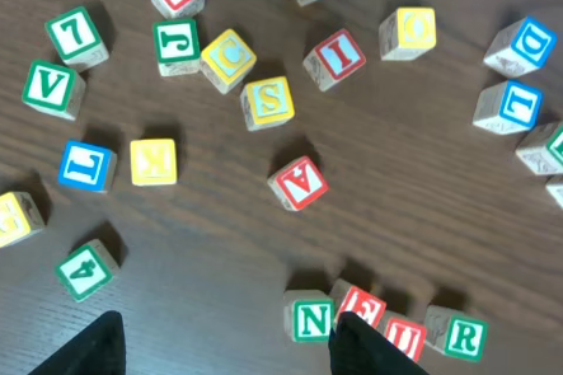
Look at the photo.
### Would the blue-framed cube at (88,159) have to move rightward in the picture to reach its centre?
Yes

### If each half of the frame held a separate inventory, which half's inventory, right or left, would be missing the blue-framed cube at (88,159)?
Right

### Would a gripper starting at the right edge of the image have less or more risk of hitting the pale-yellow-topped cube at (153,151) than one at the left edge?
Less

